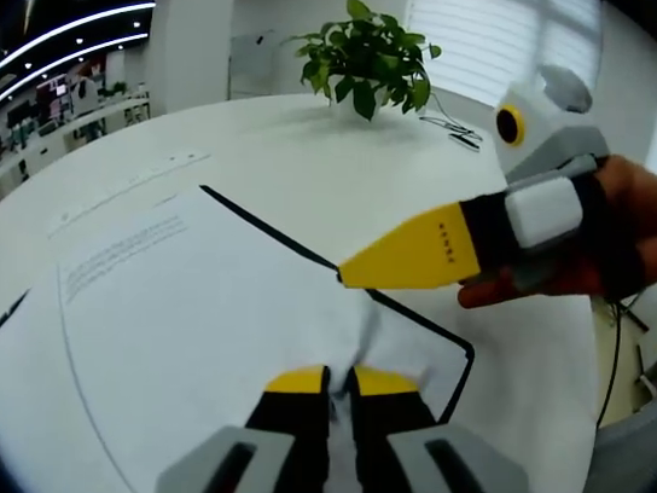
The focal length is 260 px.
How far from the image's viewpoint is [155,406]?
88mm

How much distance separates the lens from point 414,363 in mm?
123

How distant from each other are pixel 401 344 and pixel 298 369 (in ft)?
0.199

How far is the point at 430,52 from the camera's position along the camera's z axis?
535 mm

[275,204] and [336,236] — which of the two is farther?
[275,204]

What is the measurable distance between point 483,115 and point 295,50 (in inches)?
81.26

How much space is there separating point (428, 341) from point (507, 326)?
0.087 meters

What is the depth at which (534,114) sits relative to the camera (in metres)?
0.092

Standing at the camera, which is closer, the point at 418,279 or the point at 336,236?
the point at 418,279

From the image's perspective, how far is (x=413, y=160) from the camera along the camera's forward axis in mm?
428

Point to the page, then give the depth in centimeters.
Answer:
(191,311), 13.8 centimeters

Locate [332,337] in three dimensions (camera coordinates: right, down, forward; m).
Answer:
(0.002, 0.049, 0.132)

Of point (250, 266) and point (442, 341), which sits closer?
point (442, 341)

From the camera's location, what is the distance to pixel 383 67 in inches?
17.20

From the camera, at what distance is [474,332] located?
0.154 metres

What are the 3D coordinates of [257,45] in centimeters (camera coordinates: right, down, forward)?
(-87.7, -241.6, 226.8)

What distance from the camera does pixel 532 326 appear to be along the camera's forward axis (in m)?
0.158

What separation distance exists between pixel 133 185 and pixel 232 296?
0.273m
